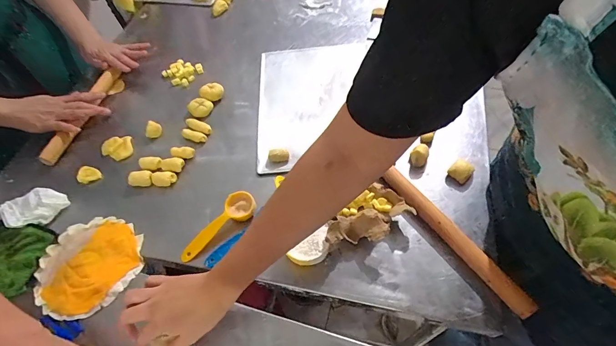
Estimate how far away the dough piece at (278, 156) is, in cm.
62.6
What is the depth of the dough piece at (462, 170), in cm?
58.1
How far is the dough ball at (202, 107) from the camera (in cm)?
70.1
